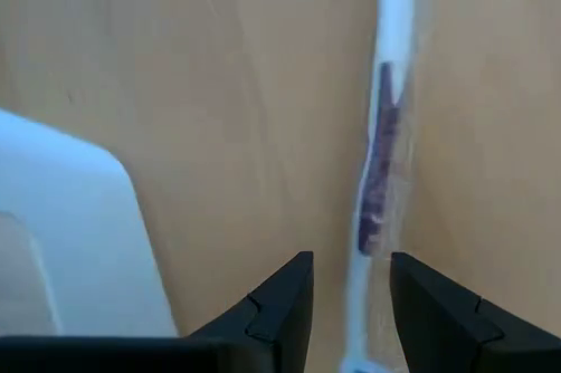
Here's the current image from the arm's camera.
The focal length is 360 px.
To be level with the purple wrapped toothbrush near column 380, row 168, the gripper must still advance 2.1 cm.
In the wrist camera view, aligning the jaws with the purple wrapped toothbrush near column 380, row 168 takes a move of 1.1 cm to the right and 2.6 cm up.
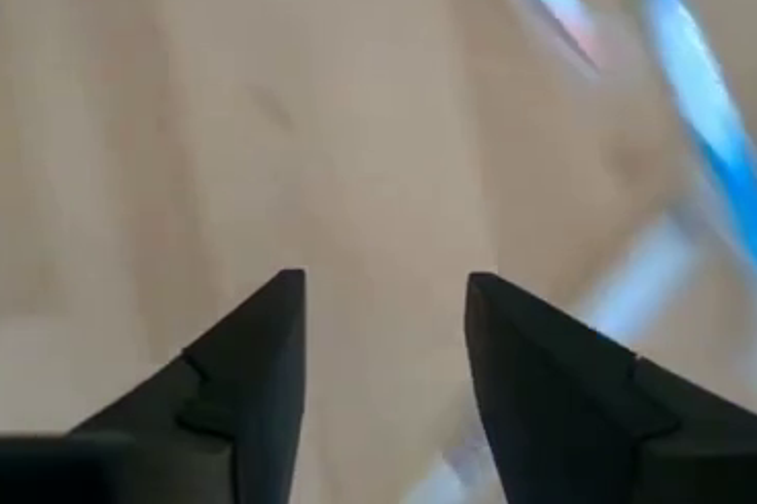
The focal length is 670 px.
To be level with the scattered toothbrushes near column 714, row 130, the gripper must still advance 12.6 cm.
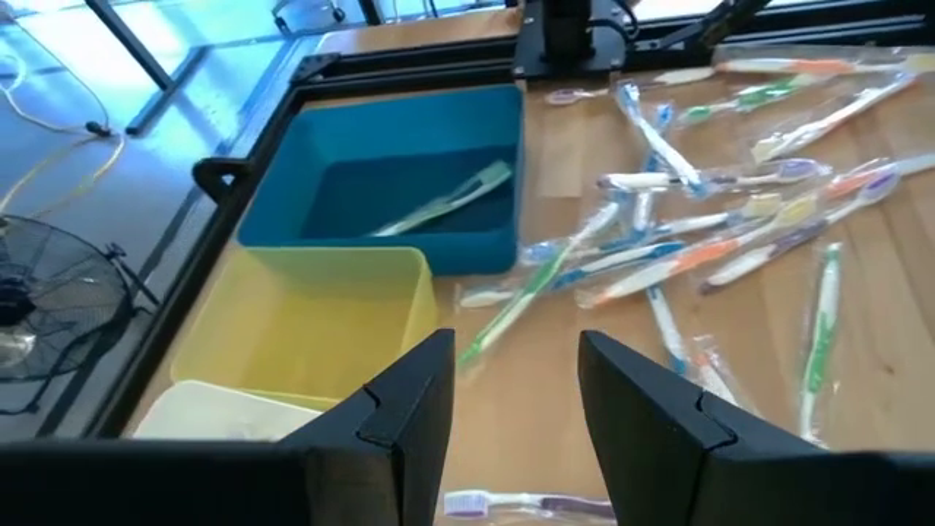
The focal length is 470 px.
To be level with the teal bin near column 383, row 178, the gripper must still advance 43.0 cm.
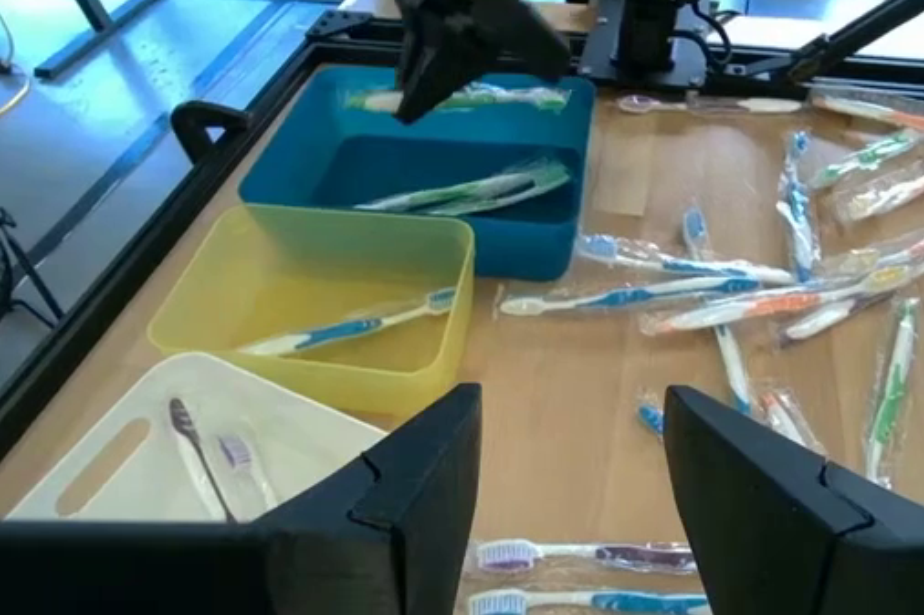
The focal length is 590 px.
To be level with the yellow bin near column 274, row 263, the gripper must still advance 34.4 cm.
